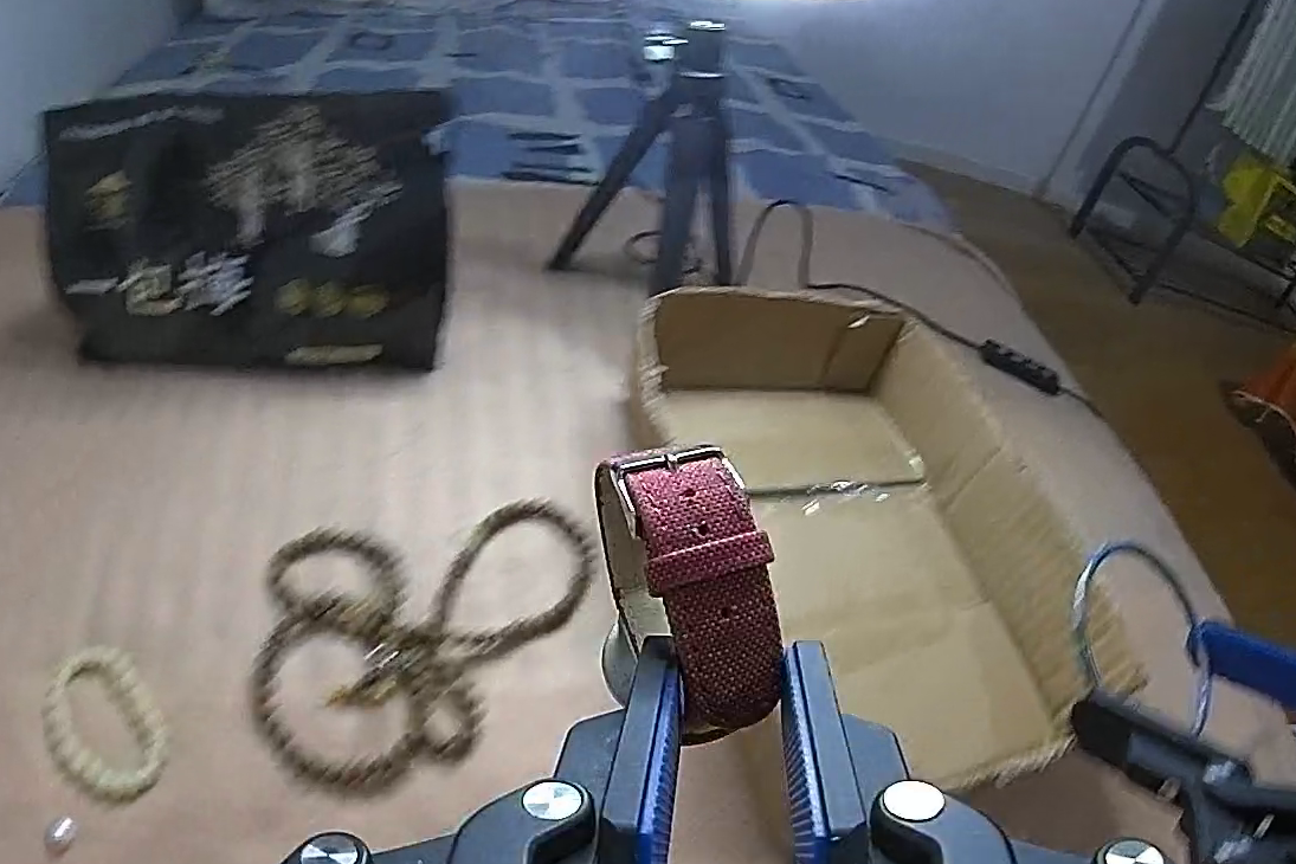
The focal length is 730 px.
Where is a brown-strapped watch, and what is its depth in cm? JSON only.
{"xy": [688, 554], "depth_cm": 11.3}
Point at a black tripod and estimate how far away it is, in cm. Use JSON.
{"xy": [688, 105], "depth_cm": 34.2}
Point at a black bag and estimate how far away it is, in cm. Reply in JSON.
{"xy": [207, 229], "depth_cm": 27.8}
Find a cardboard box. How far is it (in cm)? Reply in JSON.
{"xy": [924, 554], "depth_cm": 37.2}
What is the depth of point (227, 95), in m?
0.241
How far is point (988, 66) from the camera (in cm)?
168.1
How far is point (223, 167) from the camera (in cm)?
26.2
